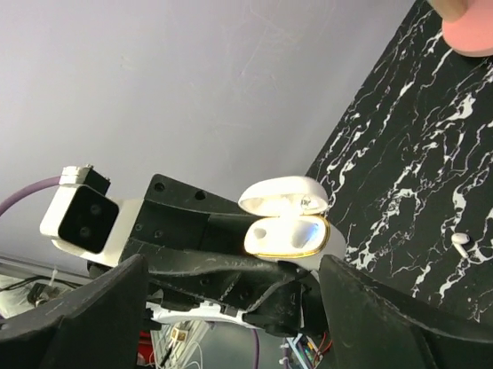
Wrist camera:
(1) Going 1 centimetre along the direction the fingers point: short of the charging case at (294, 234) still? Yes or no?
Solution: Yes.
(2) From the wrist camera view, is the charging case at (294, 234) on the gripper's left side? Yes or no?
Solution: No.
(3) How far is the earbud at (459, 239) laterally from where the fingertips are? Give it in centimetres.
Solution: Right: 28.0 centimetres.
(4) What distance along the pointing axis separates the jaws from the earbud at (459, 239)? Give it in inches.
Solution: 6.7 inches.
